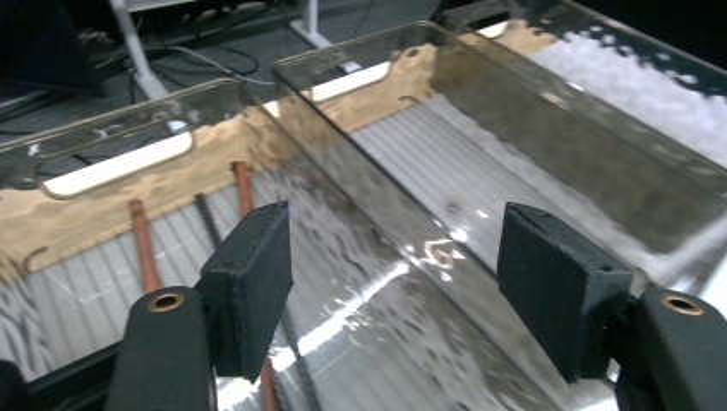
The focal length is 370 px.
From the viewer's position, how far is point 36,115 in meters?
1.224

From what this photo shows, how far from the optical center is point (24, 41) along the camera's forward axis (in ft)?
3.406

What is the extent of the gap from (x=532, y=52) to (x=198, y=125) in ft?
1.265

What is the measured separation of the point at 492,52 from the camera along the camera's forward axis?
30.9 cm

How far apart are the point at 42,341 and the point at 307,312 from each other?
0.449 ft

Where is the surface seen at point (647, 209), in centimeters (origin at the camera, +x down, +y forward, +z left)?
(0.3, 24.7, -19.0)

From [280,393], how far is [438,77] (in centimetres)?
28.1

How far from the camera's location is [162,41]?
5.022 ft

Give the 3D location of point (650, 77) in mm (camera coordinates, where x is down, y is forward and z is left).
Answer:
(-122, 354, -275)

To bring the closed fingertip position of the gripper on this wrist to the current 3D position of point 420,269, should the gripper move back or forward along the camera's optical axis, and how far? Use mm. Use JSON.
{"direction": "forward", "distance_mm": 48}

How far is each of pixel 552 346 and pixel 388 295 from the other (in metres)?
0.123

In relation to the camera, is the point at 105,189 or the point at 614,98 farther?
the point at 614,98

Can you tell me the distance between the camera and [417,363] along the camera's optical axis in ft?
0.673

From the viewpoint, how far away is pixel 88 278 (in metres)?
0.218

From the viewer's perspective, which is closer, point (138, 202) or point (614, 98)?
point (138, 202)

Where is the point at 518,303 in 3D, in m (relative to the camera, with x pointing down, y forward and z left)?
(0.024, 0.092, -0.038)

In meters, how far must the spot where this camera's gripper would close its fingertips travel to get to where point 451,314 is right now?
0.063

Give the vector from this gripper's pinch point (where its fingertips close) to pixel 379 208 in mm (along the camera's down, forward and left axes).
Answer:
(-6, 101, 0)

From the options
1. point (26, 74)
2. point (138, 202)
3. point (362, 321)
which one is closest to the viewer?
point (362, 321)

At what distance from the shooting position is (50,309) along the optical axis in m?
0.205

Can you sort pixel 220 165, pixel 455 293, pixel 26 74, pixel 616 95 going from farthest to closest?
pixel 26 74, pixel 616 95, pixel 220 165, pixel 455 293

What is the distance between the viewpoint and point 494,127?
0.312m

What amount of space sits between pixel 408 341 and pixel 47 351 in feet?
0.617

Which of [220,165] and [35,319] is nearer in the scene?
[35,319]

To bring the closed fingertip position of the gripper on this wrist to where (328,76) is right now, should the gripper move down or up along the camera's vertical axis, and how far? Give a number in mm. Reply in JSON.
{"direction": "up", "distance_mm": 107}

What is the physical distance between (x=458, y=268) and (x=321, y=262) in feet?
0.311

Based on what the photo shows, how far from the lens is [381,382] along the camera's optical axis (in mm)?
199
